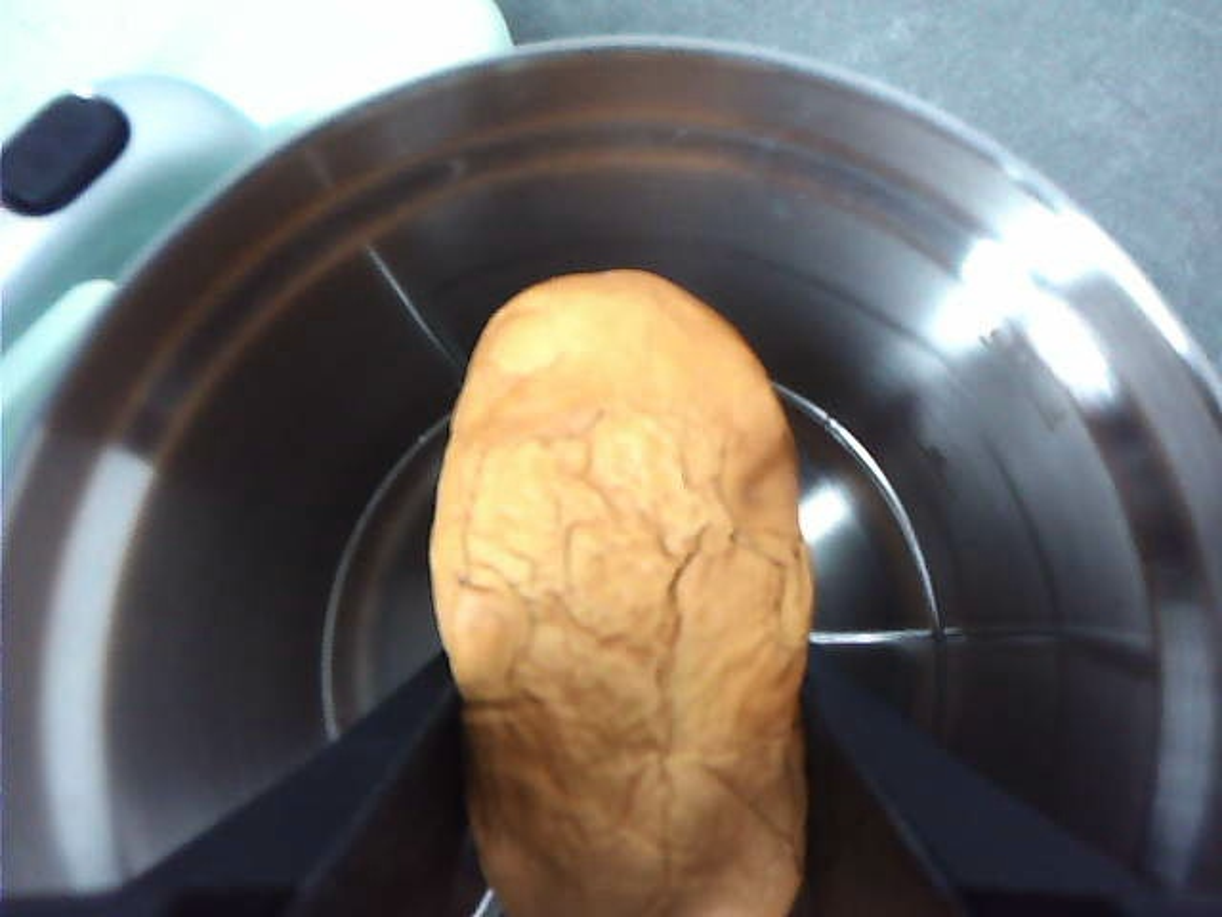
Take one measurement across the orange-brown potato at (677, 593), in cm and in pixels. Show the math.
True span ≈ 4.6 cm
Opposite edges: (432, 593), (812, 593)
Span in the image = 812 − 432 = 380 px
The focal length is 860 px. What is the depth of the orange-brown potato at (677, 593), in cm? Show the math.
Distance = focal length × true span / span in the image = 860 × 4.6 / 380 = 10.4 cm
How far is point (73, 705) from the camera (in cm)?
11.2
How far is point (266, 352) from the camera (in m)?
0.13
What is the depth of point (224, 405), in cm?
12.8
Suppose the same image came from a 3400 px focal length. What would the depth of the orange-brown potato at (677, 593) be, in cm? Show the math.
Distance = focal length × true span / span in the image = 3400 × 4.6 / 380 = 41.2 cm
